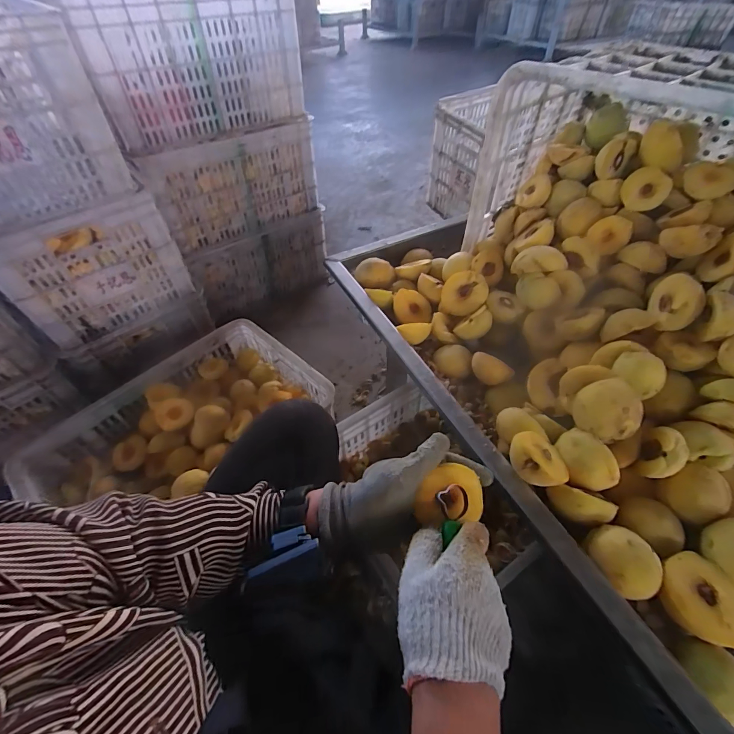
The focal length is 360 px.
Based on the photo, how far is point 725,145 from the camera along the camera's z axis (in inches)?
21.80

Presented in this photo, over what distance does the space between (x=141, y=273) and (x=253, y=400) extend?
39.3 cm

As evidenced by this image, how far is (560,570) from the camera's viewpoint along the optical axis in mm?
683

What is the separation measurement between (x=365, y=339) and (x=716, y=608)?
994mm

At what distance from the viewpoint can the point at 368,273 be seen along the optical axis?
693 millimetres

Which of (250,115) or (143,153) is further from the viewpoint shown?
(250,115)

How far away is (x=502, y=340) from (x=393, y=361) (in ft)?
1.696

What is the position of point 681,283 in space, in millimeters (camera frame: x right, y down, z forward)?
(418, -111, 477)

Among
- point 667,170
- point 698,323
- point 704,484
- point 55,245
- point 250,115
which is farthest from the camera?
point 250,115

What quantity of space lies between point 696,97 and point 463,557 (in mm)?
510

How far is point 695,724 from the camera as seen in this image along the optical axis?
0.295 metres

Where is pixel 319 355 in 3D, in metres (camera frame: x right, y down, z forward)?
(-0.172, -0.042, 1.291)

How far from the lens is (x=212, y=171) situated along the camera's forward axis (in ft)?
3.151

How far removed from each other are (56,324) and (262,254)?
60.6 cm

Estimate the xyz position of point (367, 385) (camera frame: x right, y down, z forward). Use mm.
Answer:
(3, 57, 1083)

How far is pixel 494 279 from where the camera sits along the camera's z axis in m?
0.655

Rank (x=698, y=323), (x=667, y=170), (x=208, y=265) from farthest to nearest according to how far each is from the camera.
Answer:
(x=208, y=265)
(x=667, y=170)
(x=698, y=323)

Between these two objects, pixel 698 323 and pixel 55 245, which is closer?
pixel 698 323

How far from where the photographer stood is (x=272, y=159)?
103.8 cm

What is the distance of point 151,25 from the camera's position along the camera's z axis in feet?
2.476

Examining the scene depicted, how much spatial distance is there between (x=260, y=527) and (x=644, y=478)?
450 mm

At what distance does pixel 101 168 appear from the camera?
2.247ft

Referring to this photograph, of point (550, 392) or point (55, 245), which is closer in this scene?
point (550, 392)
